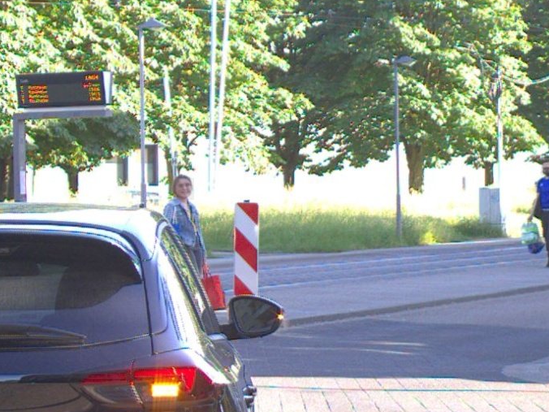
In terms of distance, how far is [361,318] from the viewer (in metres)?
30.1

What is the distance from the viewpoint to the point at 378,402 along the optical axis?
1911 cm

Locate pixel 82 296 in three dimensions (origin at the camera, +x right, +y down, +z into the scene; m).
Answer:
(-0.53, 0.25, 7.72)

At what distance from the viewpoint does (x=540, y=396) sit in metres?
20.2

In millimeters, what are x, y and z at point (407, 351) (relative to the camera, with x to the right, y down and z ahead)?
(1237, 1341, 25905)

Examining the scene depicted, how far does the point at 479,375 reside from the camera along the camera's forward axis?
72.2 feet

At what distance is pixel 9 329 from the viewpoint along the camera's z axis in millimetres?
7551

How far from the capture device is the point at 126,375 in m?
7.43

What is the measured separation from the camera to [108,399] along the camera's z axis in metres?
7.42

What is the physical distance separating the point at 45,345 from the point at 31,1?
197 feet

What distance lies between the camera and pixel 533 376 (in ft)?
72.6

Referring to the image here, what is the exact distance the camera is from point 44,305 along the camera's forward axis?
7.64 metres

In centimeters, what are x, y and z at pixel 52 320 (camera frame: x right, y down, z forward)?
(-61, 31, 757)
